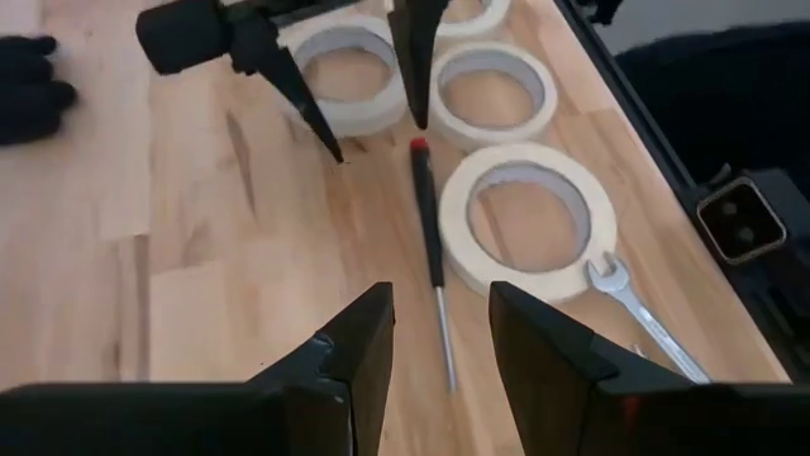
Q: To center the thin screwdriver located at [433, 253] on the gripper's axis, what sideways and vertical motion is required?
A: right by 0.5 centimeters; down by 4.8 centimeters
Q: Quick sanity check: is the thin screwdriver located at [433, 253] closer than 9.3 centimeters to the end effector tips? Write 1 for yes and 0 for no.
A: 0
